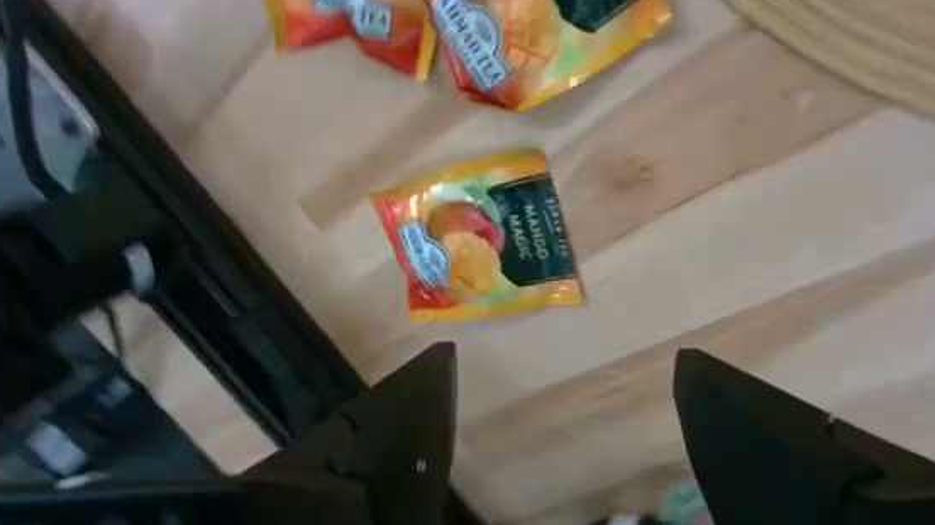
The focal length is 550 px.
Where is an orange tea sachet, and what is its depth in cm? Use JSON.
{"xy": [471, 219], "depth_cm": 22.6}
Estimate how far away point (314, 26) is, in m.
0.190
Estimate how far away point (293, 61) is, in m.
0.221
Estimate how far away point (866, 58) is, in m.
0.154
